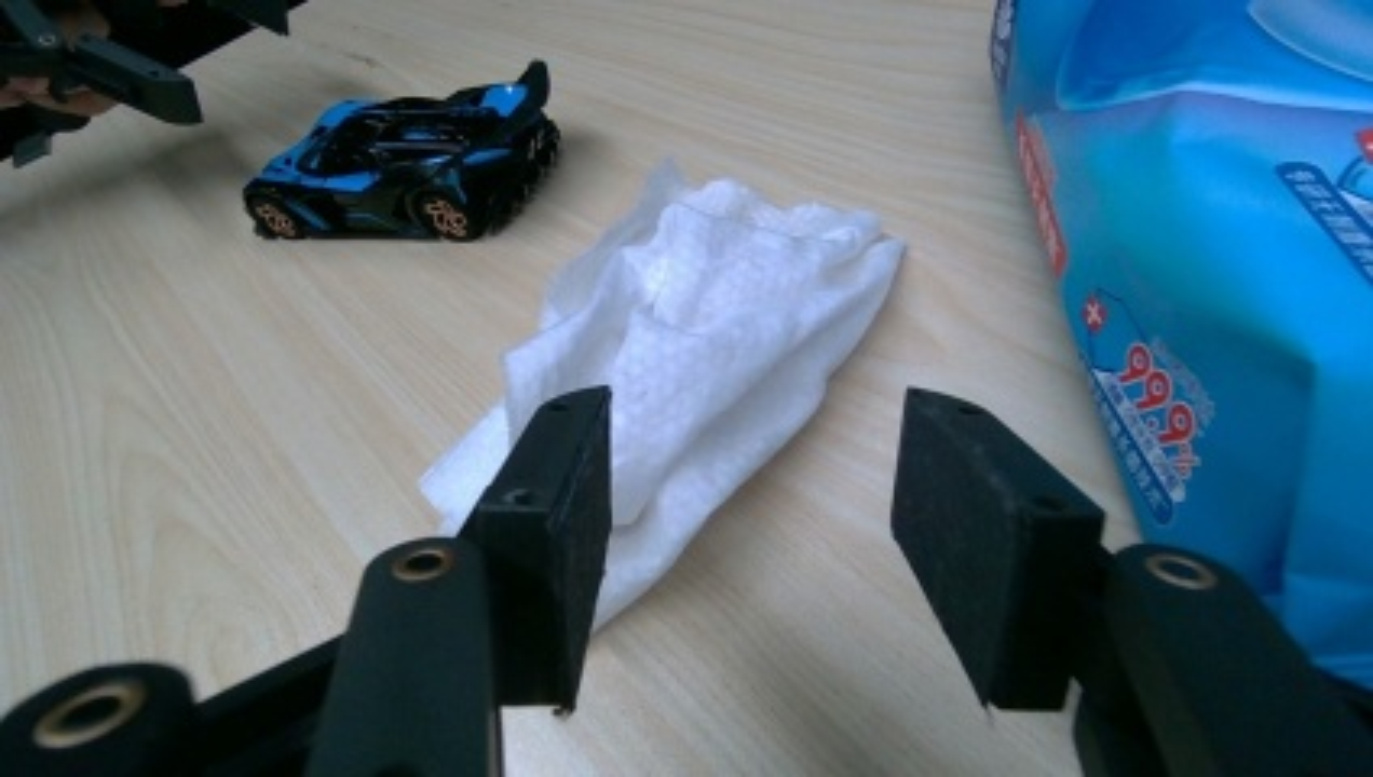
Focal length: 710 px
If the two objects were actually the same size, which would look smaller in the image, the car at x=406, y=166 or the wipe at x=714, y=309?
The car
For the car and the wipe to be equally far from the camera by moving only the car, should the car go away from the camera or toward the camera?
Toward the camera
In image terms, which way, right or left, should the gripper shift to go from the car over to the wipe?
Right
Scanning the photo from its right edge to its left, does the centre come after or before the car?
Before
